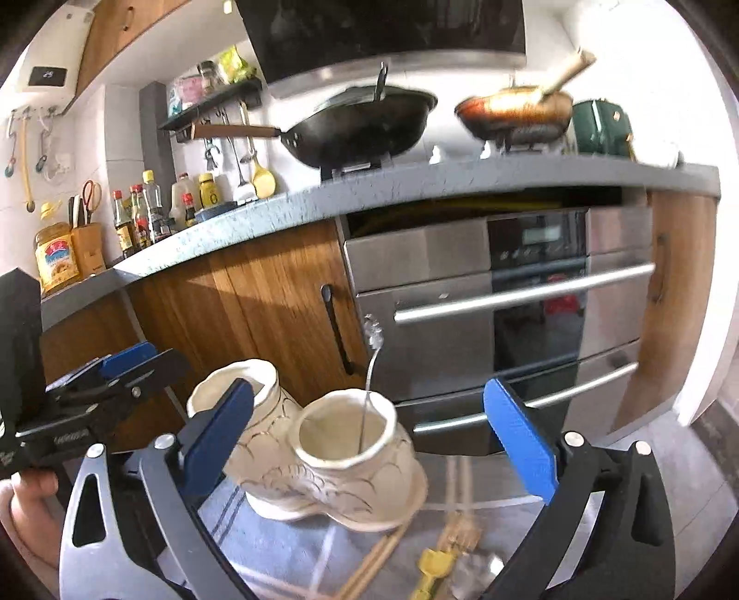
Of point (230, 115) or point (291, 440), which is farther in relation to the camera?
point (230, 115)

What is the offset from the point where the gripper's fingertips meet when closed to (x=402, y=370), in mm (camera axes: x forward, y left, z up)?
(325, -58, -74)

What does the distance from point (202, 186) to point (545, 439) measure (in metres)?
1.072

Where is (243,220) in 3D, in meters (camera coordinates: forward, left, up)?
(0.349, 0.165, 0.111)

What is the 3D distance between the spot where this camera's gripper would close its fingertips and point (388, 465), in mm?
90

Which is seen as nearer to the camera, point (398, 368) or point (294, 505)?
point (294, 505)

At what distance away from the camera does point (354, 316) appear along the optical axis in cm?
42.4

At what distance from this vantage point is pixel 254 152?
0.775 m

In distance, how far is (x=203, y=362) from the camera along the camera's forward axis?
0.477 metres

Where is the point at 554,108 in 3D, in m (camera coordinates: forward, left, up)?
(0.400, -0.405, 0.417)

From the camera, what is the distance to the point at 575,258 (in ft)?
1.197

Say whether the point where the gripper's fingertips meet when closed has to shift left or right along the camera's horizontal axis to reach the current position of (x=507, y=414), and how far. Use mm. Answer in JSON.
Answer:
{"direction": "right", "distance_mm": 49}

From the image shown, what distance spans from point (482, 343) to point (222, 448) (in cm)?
42.2

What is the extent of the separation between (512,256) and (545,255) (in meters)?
0.061

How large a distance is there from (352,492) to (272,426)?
7.5 centimetres

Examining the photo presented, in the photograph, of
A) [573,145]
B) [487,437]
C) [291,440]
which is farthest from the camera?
[573,145]

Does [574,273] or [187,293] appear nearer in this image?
[574,273]

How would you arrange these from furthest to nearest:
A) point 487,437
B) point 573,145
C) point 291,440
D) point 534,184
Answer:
point 573,145 > point 487,437 > point 534,184 > point 291,440

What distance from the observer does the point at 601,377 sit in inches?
15.53

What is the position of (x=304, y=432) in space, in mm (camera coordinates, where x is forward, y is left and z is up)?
(200, 48, -100)

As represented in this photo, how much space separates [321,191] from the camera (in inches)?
13.05

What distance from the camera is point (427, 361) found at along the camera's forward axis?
1.462 feet

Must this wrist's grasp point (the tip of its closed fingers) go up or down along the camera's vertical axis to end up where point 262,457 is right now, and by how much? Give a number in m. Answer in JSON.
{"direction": "down", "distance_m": 0.078}

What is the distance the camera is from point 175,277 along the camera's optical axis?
16.36 inches

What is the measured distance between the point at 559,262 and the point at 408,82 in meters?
0.779

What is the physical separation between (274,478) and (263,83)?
109.7cm

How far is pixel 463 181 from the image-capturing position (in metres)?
0.315
